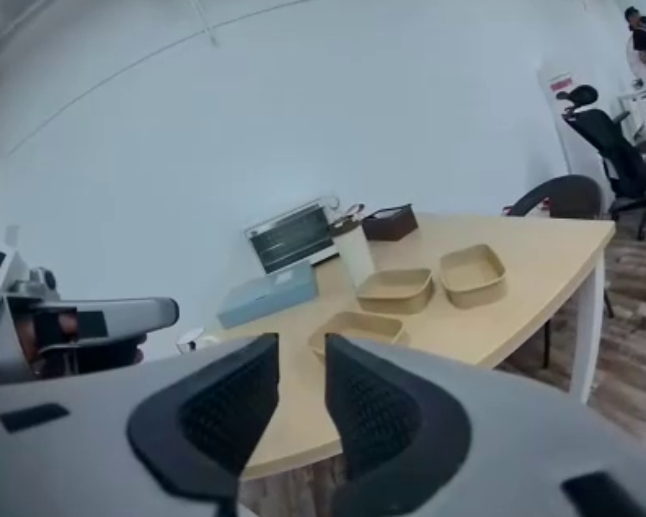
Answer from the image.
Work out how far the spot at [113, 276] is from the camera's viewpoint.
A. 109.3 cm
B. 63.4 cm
A
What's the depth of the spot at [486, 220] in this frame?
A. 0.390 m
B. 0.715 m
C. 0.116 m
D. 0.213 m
B
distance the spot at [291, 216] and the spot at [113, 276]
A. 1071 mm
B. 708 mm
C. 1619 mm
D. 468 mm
A
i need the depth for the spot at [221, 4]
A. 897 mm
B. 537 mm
A
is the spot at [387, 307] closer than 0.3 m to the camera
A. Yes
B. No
B
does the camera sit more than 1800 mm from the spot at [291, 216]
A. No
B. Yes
A
